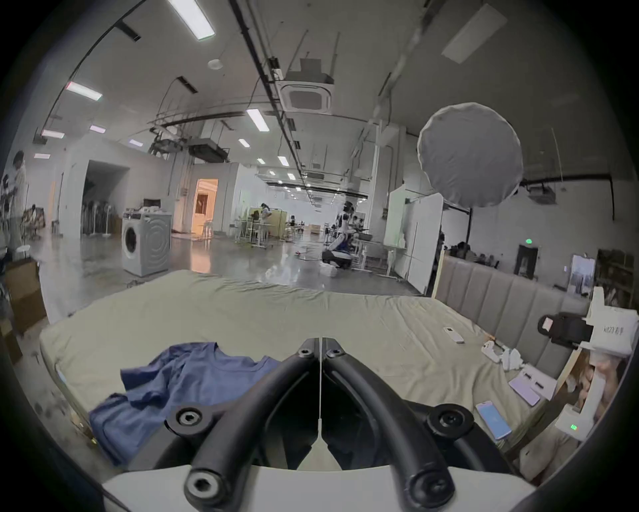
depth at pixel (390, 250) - 4.54 m
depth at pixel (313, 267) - 4.16 m
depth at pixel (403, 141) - 5.60 m
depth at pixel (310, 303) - 1.00 m
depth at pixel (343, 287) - 2.96 m
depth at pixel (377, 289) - 3.08 m
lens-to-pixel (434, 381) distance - 0.45 m
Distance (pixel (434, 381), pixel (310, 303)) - 0.71 m
